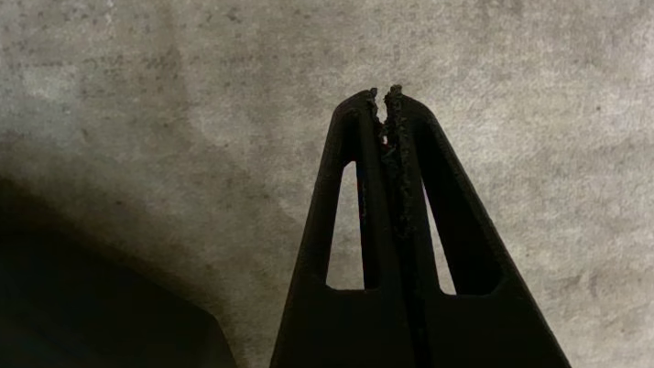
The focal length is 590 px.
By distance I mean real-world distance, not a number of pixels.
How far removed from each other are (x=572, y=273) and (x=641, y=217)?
0.233 ft

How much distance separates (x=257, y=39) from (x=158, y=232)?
178 millimetres

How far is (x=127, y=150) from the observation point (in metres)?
0.45

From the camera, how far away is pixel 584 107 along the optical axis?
43.5 cm

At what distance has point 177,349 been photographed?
39.6 centimetres

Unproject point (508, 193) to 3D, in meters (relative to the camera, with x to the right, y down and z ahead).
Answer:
(0.142, 0.006, 0.467)

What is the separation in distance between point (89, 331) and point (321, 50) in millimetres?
230

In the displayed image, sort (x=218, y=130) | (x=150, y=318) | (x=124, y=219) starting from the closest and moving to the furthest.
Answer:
1. (x=150, y=318)
2. (x=218, y=130)
3. (x=124, y=219)

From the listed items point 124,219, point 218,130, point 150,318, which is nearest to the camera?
point 150,318

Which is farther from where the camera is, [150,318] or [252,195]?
[252,195]

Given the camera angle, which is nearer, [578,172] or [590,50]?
[590,50]

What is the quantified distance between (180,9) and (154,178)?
13.3cm

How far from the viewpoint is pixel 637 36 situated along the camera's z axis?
41.0 centimetres

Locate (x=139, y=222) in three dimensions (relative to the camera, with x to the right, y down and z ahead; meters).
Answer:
(-0.147, 0.030, 0.478)

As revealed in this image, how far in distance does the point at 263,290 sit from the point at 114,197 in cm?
14.3

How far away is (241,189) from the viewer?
465 millimetres

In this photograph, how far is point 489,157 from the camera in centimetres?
45.3

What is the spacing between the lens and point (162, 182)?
46.2cm

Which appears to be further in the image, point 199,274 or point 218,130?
point 199,274

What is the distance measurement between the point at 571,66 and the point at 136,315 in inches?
13.54

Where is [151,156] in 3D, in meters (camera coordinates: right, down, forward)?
(-0.131, -0.022, 0.452)

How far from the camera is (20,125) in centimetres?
44.0

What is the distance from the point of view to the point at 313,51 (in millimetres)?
415
